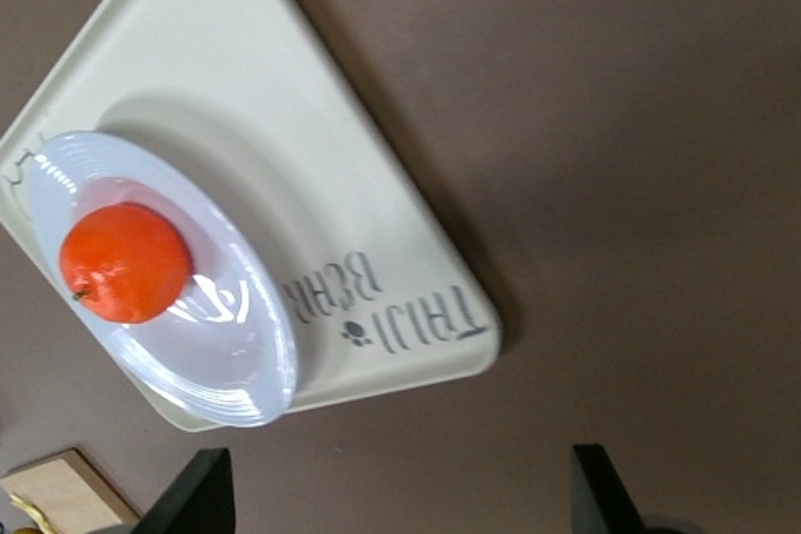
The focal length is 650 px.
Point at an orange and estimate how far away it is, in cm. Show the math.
Position in the image: (125, 257)
Endpoints: (81, 219), (167, 305)
Size in pixels = sqrt((167 - 81)^2 + (305 - 219)^2) = 122 px
True size ≈ 7.3 cm
Distance from the camera = focal length * true size / size in pixels = 650 * 7.3 / 122 = 38.9 cm
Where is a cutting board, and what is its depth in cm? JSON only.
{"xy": [62, 486], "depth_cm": 81.3}
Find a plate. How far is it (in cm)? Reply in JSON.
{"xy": [217, 352], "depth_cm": 47.7}
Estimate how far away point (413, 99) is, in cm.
29.1
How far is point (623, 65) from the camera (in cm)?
24.1
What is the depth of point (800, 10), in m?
0.205
